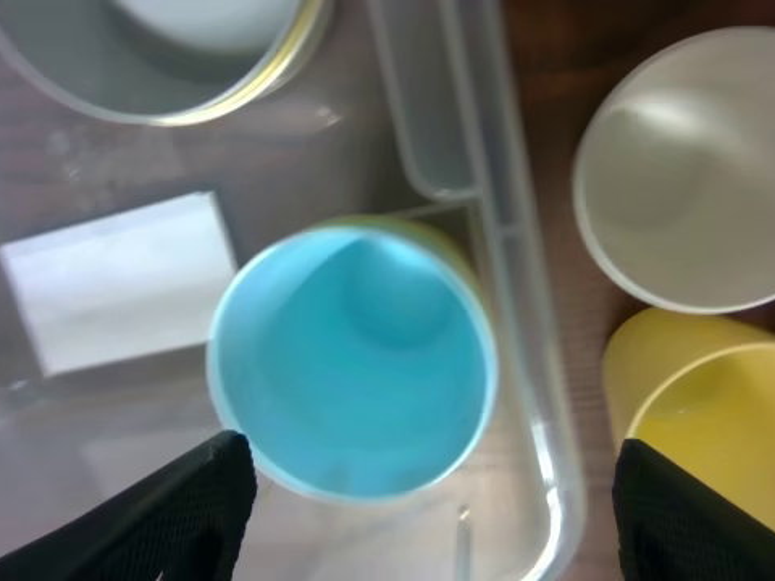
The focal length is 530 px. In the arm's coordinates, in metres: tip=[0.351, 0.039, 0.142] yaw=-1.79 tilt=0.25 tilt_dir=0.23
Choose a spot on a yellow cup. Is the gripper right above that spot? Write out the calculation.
Yellow cup: at (756, 412)
Going straight down, the gripper lands at: (465, 296)
Gap right in the image ≈ 0.121 m
Gap up in the image ≈ -0.039 m
Image right, in the arm's axes = (cos(yaw), sin(yaw)) = (cos(-1.79), sin(-1.79)) = (-0.217, -0.976)
Image up, in the arm's axes = (-sin(yaw), cos(yaw)) = (0.976, -0.217)
Move = gap right × image right + gap up × image up = 0.121 × (-0.217, -0.976) + (-0.039) × (0.976, -0.217) = (-0.064, -0.110) m
Goal = tip + move = (0.351, 0.039) + (-0.064, -0.110) = (0.287, -0.071) m
Distance to move = √((-0.064)² + (-0.110)²) = 0.127 m
Lined up (within 0.02 m)? 0.127 ≥ 0.02, so no
